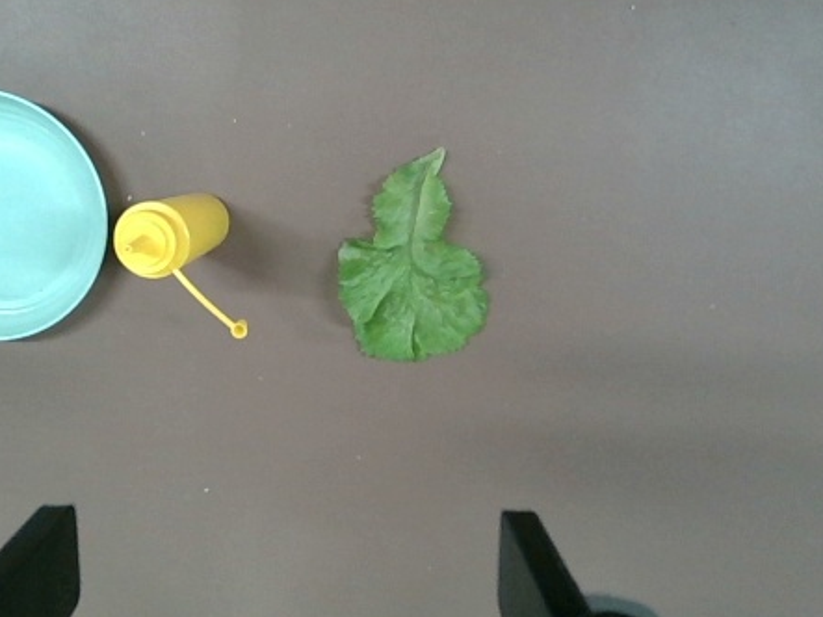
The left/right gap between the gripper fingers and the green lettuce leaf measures 7.2 cm to the right.
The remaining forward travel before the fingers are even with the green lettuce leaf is 41.3 cm.
